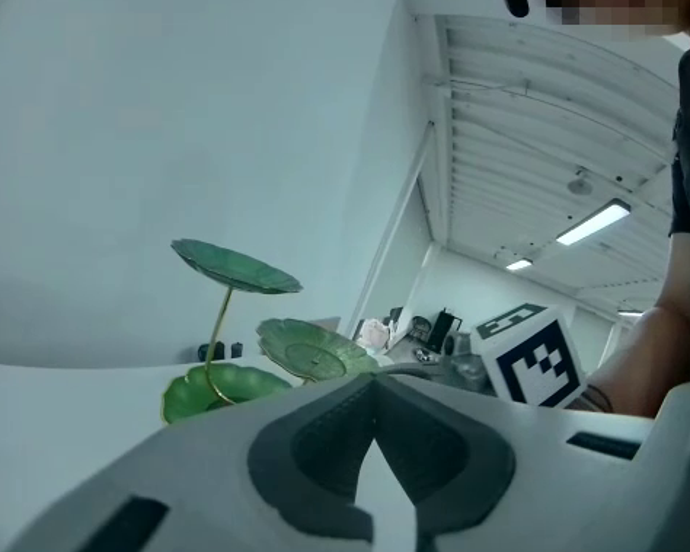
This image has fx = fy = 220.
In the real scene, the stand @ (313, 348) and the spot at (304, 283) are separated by 0.62m, point to point.
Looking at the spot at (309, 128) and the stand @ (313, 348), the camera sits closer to the stand @ (313, 348).
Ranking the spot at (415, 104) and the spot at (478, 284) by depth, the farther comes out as the spot at (478, 284).
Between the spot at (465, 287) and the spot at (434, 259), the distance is 0.99m.
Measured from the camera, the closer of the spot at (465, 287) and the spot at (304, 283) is the spot at (304, 283).
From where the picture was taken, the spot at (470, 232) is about 3.99m away.
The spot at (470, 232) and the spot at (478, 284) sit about 1.39m from each other.
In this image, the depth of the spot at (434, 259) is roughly 4.98m.
